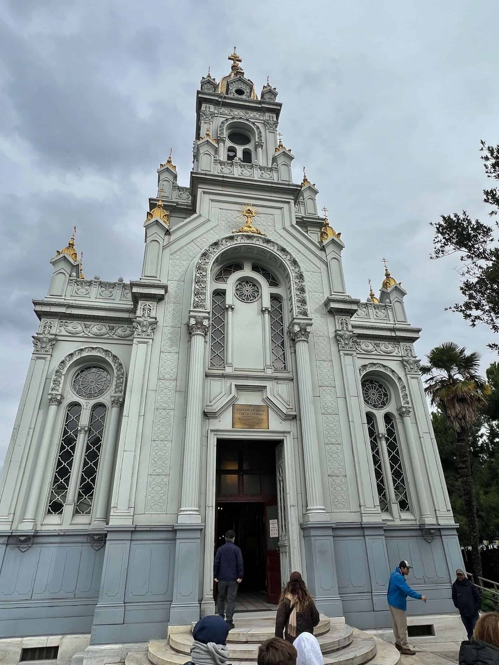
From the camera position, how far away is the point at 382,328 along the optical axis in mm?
15479

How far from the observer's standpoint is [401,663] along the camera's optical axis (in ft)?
27.8

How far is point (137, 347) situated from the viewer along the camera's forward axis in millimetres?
12217

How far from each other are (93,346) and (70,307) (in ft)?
5.16

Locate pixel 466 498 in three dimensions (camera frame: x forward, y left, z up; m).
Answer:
(16.39, -8.73, -6.67)

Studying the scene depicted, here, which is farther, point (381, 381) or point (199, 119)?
point (199, 119)

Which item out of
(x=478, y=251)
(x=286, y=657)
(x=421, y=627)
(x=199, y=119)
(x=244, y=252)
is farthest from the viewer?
(x=199, y=119)

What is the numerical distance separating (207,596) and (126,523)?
264 centimetres

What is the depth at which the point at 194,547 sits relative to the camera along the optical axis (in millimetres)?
10045

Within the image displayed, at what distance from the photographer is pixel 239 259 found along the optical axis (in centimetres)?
1499

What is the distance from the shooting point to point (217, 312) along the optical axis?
46.1 feet

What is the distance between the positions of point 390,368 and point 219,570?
942 centimetres

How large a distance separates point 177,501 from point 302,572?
3.80m

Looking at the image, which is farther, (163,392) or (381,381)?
(381,381)

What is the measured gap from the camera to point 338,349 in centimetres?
1387

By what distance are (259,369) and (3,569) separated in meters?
8.56

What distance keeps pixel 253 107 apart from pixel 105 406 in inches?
643

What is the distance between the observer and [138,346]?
12.2 m

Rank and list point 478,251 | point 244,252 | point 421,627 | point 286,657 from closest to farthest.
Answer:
point 286,657, point 478,251, point 421,627, point 244,252

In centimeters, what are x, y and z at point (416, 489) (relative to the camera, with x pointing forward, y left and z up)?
(1323, -543, -511)

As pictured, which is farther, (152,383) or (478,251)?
(152,383)

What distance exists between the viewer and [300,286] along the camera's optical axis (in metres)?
14.2

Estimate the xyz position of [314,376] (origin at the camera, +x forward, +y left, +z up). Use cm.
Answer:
(1323, -210, -143)
